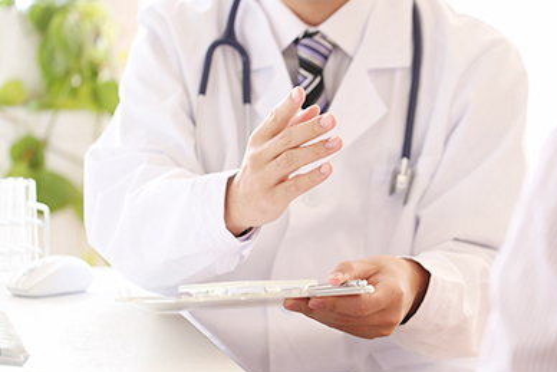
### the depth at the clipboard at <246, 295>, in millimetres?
The clipboard at <246, 295> sits about 1143 mm away.

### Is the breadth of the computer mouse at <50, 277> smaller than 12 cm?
yes

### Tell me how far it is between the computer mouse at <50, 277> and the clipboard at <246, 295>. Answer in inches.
I get 17.3 in.

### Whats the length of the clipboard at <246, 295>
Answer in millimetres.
255 mm.

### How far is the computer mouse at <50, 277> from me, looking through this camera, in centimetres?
Roughly 148.3 cm.

